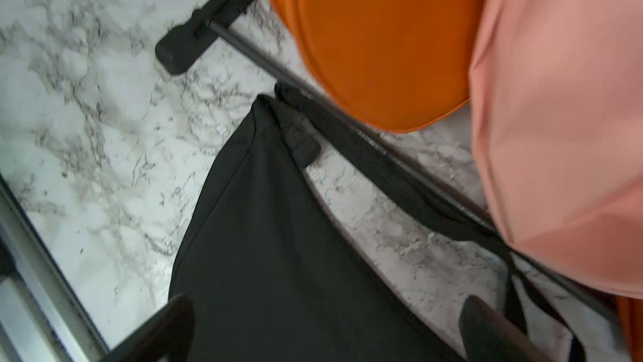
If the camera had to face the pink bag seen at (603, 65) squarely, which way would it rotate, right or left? right
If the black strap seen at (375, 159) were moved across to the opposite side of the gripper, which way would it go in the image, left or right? left
